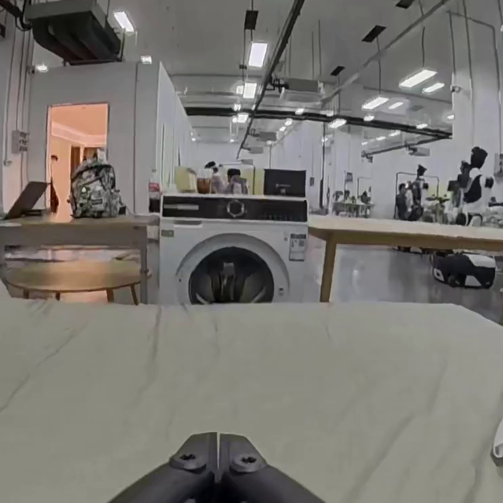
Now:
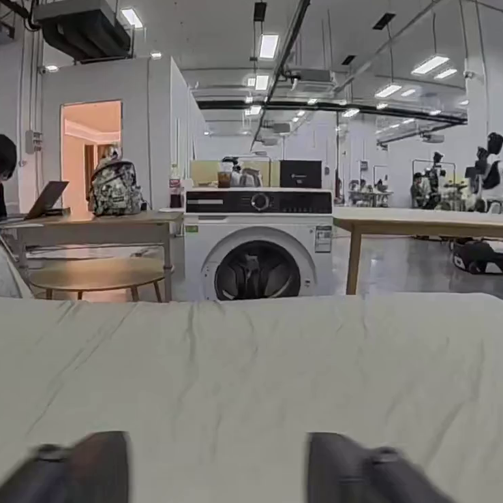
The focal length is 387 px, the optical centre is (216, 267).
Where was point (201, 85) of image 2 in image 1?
[189, 91]
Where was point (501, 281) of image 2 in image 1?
[481, 294]
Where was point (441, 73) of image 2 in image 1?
[428, 87]
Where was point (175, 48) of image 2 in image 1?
[165, 52]
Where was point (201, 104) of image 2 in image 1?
[188, 110]
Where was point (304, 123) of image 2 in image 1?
[291, 132]
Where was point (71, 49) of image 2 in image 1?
[61, 50]
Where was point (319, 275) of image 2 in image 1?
[292, 283]
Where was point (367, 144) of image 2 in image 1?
[353, 155]
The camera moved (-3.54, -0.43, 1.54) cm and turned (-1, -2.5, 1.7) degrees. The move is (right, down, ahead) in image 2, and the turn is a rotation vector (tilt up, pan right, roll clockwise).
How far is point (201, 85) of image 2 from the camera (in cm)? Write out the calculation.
Same point in image 1: (189, 91)
Lens distortion: too large to triangulate
Depth by eye ≈ 799.6 cm
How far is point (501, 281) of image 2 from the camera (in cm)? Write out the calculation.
Same point in image 1: (481, 294)
Lens distortion: too large to triangulate
Depth by eye ≈ 350.6 cm
